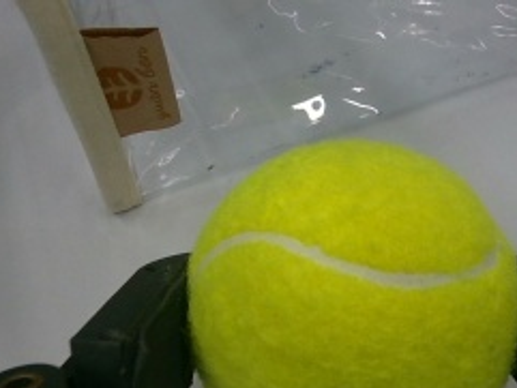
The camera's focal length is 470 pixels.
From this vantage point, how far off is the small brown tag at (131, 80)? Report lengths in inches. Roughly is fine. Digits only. 5
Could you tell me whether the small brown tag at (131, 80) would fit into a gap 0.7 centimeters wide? Nope.
